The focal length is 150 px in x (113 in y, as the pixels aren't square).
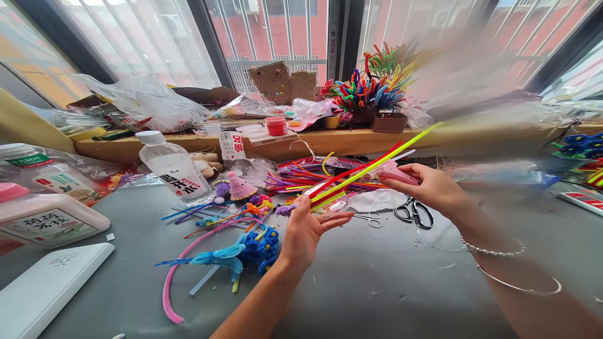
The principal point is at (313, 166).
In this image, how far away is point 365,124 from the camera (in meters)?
0.619

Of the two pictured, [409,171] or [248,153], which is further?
[248,153]

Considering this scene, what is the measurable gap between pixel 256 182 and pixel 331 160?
243 mm

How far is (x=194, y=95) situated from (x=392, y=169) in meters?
0.984

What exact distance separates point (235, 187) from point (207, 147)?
0.902 feet

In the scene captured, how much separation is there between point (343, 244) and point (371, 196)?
16.4 centimetres

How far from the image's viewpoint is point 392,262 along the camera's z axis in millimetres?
246

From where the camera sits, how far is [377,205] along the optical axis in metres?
0.352

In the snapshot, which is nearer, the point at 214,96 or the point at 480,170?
the point at 480,170

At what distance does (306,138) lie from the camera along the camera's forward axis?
1.604ft

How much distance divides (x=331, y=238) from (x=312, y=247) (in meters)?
0.102

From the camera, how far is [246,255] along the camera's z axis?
229 millimetres

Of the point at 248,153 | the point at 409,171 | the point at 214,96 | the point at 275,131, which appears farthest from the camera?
the point at 214,96

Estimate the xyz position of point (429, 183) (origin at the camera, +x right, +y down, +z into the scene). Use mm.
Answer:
(151, 29, 195)

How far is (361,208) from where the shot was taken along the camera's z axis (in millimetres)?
346

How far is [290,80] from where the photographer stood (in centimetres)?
90.2

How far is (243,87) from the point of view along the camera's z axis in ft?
3.063

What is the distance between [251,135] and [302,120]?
27.9 cm

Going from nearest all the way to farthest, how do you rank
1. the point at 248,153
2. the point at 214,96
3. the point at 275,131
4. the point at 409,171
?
the point at 409,171, the point at 275,131, the point at 248,153, the point at 214,96

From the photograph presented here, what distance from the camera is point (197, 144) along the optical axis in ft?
1.604

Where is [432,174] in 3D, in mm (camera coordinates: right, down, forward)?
(159, 13, 202)

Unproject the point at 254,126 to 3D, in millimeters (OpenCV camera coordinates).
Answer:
(-194, -175, 481)
